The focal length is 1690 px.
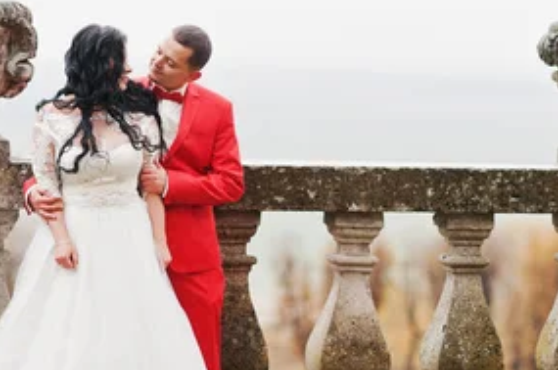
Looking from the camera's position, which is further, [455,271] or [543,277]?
[543,277]

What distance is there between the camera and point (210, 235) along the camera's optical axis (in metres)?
6.26

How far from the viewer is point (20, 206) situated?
6.50 meters

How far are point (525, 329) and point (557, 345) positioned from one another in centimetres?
2761

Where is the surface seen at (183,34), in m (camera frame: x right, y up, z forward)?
(-0.34, 0.54, 6.00)

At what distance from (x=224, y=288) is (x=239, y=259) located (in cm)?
14

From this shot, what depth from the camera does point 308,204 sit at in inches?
260

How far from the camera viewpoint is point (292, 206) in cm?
659

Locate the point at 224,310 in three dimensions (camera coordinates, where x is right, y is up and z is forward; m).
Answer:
(-0.22, -0.50, 6.71)

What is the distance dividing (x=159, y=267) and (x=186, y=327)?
9.4 inches

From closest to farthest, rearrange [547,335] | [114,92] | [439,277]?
1. [114,92]
2. [547,335]
3. [439,277]

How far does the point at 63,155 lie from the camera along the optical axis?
588cm

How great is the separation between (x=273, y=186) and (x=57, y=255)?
3.37 feet

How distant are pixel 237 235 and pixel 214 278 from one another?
42cm

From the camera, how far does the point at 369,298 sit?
6795 millimetres

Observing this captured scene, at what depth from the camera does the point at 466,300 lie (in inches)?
270

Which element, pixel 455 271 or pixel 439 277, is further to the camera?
pixel 439 277

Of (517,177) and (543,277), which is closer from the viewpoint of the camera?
(517,177)

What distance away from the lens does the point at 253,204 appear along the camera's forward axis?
21.6 ft

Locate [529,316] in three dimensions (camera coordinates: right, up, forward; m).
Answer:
(5.02, -2.62, 33.91)

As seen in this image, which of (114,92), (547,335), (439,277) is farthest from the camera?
(439,277)

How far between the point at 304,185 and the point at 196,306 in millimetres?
700

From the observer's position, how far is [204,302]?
625 cm
